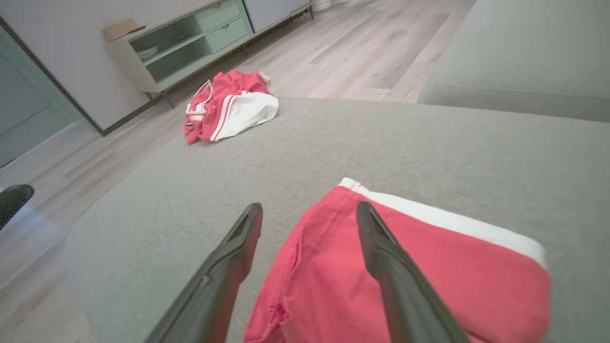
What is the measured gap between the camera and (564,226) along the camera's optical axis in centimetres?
17.0

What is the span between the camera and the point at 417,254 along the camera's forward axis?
15.1 centimetres

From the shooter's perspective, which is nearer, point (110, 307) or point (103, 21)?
point (110, 307)

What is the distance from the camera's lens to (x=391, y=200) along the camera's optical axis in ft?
0.62

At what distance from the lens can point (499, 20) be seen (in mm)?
518

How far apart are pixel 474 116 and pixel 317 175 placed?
0.22 m

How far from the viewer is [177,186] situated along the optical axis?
0.36 meters

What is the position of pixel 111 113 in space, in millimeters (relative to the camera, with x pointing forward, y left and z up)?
(1785, 1513, 608)

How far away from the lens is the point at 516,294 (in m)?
0.12

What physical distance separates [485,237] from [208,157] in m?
0.38

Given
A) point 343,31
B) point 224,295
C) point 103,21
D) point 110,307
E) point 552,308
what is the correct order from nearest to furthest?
point 224,295
point 552,308
point 110,307
point 103,21
point 343,31

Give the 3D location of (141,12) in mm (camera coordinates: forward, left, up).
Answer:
(1713, 1248, 1359)

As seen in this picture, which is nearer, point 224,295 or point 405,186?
point 224,295

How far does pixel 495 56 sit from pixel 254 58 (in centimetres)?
214.4

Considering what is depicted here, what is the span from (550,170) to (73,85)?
240.1cm

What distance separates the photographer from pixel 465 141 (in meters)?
0.26

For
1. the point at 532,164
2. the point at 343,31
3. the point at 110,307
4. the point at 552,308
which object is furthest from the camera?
the point at 343,31

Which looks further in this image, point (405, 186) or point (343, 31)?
point (343, 31)

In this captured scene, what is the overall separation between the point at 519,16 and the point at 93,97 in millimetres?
2377

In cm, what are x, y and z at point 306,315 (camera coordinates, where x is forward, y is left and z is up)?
(14.6, -0.1, -7.8)

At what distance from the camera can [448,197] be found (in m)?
0.21

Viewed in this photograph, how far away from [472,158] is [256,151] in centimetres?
27.6

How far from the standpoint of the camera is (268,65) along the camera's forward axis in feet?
6.29
